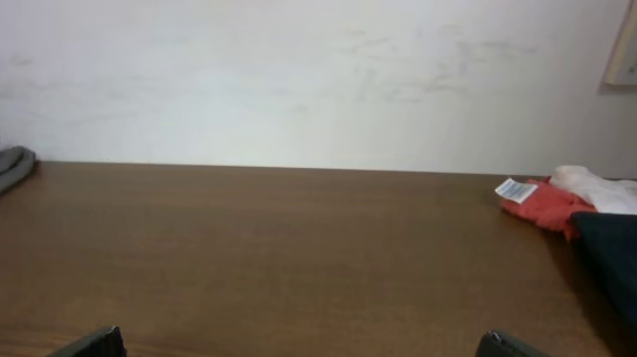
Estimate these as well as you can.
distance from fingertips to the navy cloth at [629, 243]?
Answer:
0.412 metres
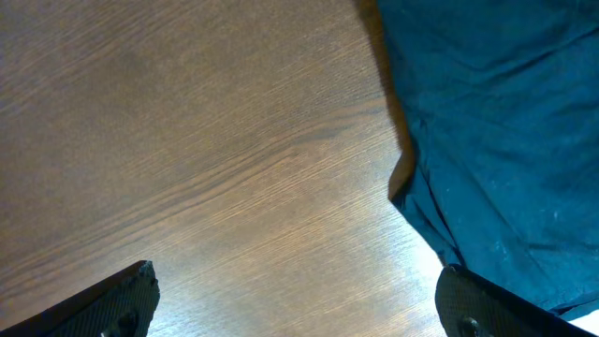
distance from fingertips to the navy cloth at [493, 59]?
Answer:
0.274 metres
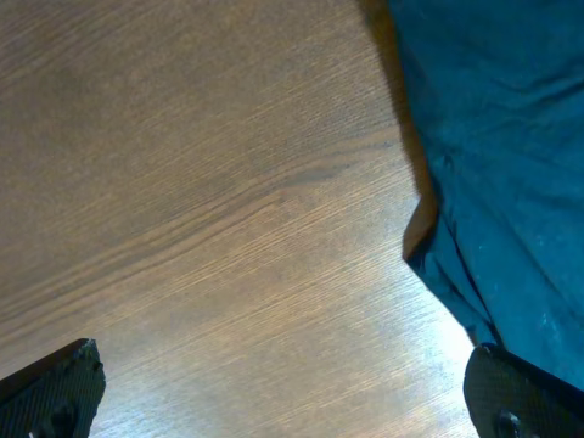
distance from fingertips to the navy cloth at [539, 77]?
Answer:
0.274 metres
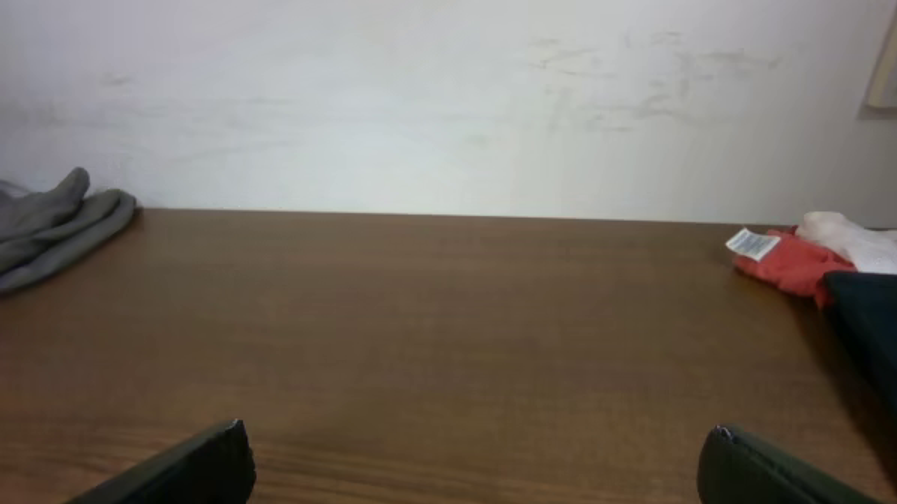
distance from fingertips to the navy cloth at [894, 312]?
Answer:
0.408 metres
